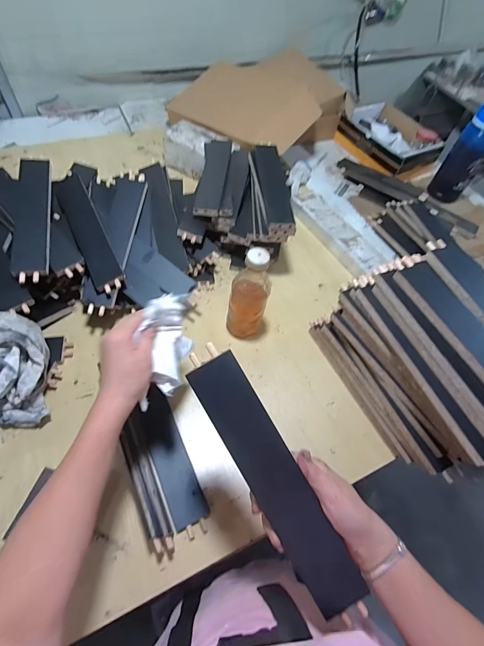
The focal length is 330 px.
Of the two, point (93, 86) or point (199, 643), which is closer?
point (199, 643)

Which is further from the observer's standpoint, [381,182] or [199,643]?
[381,182]

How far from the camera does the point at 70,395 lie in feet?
1.914

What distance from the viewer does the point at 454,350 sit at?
0.450m

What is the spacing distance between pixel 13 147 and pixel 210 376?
1.089 m

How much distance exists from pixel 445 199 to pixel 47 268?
1166 mm

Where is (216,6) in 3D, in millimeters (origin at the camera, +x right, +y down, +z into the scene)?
(-89, -1108, 1155)

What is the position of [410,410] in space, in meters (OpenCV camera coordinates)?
(0.268, 0.139, 0.527)

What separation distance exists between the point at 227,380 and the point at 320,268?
22.36 inches

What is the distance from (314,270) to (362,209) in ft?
1.122

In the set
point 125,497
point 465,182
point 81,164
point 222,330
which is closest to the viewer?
point 125,497

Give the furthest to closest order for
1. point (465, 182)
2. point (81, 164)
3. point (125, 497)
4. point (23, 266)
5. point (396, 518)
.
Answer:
1. point (396, 518)
2. point (465, 182)
3. point (81, 164)
4. point (23, 266)
5. point (125, 497)

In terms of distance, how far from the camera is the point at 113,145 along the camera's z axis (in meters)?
1.022

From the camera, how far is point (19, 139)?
1015 mm

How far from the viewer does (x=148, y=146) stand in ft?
3.402

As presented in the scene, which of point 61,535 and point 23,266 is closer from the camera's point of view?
point 61,535

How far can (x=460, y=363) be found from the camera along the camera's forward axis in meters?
0.446

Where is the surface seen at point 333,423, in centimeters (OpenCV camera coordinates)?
(17.0, 18.6, 61.5)

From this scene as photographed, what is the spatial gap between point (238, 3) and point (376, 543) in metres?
1.603

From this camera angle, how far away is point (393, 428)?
0.562 m

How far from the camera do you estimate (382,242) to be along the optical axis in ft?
3.072

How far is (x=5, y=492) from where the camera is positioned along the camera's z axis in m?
0.493

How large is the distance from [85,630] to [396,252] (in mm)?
989
